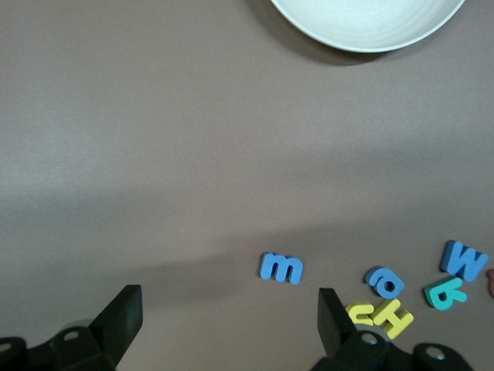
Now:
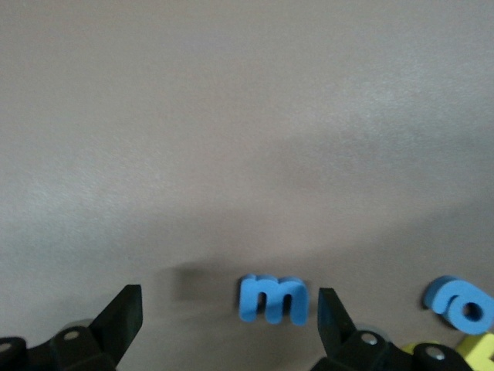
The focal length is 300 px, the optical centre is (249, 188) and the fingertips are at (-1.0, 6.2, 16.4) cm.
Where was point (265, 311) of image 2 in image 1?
[276, 273]
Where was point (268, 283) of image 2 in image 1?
[280, 257]
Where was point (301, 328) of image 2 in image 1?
[294, 286]
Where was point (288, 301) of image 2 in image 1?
[290, 269]
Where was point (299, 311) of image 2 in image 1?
[296, 276]
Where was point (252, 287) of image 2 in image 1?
[270, 259]
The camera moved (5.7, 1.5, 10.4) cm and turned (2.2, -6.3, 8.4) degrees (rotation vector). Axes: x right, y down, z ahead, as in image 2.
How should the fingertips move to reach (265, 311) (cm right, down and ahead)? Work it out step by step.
Same point in image 1: (276, 273)
Lens distortion: small
Without the rotation = (276, 273) rotated by (-2.2, 6.3, -8.4) degrees = (324, 280)
Shift in x = 324 - 265 = 59 px
Pixels from centre = 324 - 249 = 75 px
Depth = (focal length · move right - pixels from centre · move ahead) / shift = (300 · 5.7 - 75 · 10.4) / 59 = (1710 - 780) / 59 = 930 / 59 = 15.8 cm
Right of the camera = (x - centre x) · depth / focal length = (265 - 249) · 15.8 / 300 = 0.8 cm
Down from the camera = (y - centre y) · depth / focal length = (311 - 188) · 15.8 / 300 = 6.5 cm
From the fingertips = (right, down, depth) - fingertips = (0.8, 6.5, 15.8) - (-1.0, 6.2, 16.4) = (1.8, 0.3, -0.6) cm
Would the fingertips close on that exact spot? yes
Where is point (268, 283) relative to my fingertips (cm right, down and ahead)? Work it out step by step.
Same point in image 1: (280, 257)
Lens distortion: small
Without the rotation = (280, 257) rotated by (-2.2, 6.3, -8.4) degrees = (325, 263)
Shift in x = 325 - 268 = 57 px
Pixels from centre = 325 - 249 = 76 px
Depth = (focal length · move right - pixels from centre · move ahead) / shift = (300 · 5.7 - 76 · 10.4) / 57 = (1710 - 790.4) / 57 = 919.6 / 57 = 16.1 cm
Right of the camera = (x - centre x) · depth / focal length = (268 - 249) · 16.1 / 300 = 1.0 cm
Down from the camera = (y - centre y) · depth / focal length = (283 - 188) · 16.1 / 300 = 5.1 cm
From the fingertips = (right, down, depth) - fingertips = (1.0, 5.1, 16.1) - (-1.0, 6.2, 16.4) = (2.0, -1.1, -0.3) cm
Would the fingertips close on that exact spot? maybe
